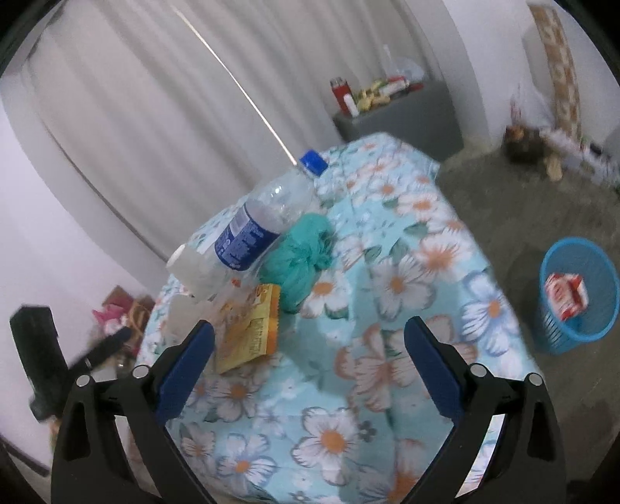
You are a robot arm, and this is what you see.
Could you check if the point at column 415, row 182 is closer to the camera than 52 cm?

Yes

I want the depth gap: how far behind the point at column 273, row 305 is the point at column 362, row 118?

Approximately 63.8 cm

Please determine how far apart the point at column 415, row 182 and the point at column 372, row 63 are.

Approximately 116.8 cm

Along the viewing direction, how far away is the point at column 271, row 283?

Approximately 23.7 cm

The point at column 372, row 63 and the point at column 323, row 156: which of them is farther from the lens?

The point at column 372, row 63

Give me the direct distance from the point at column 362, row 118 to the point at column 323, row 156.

Approximately 52.7 cm

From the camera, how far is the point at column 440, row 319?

Approximately 17.1 cm

